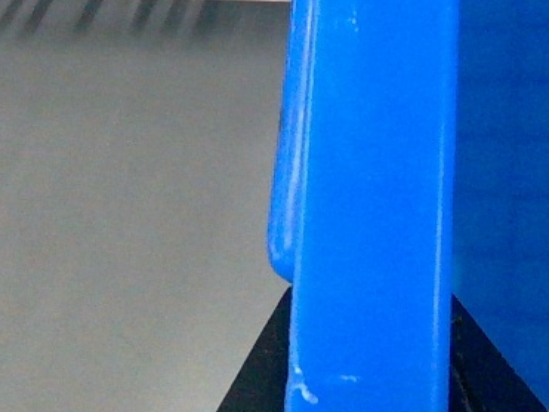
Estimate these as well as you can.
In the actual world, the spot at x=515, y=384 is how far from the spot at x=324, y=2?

about 5.2cm

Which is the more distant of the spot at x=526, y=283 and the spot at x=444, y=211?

the spot at x=526, y=283

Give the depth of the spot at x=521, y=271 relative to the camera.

about 20.7cm

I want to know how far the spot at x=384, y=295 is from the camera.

about 6.3cm

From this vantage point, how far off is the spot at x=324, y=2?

about 6.7cm

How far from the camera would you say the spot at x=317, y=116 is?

about 6.5cm

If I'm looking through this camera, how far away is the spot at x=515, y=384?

about 7.3cm

